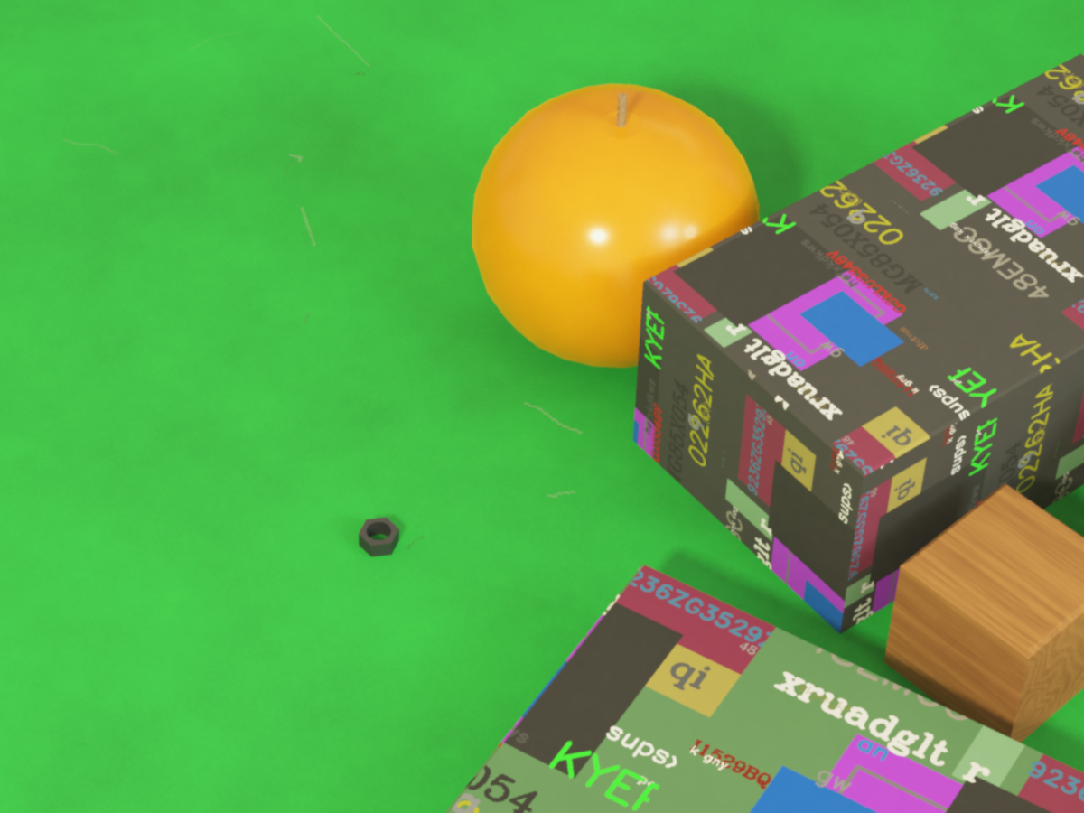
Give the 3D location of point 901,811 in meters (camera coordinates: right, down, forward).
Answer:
(0.086, 0.097, 0.682)

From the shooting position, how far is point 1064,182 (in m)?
0.79

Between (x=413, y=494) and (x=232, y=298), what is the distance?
3.75 inches

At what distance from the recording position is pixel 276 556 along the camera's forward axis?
769 mm

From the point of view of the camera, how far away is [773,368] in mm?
734

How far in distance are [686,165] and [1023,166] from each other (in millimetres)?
96

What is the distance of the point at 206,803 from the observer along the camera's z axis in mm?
712

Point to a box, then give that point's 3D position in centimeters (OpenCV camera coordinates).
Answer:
[883, 350], at (8.9, -1.4, 73.9)

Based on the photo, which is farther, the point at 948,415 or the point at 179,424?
the point at 179,424

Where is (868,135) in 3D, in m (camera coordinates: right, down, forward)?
(0.103, -0.086, 0.897)

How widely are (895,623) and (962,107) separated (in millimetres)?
235

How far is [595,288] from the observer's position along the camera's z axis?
773mm

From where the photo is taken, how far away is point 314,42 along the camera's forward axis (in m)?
0.92

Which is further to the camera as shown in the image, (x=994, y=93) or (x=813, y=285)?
(x=994, y=93)

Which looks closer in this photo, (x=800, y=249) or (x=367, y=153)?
(x=800, y=249)

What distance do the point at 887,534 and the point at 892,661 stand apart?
35mm

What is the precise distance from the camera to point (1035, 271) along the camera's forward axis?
0.76 m

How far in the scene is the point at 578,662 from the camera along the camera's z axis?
0.71 meters
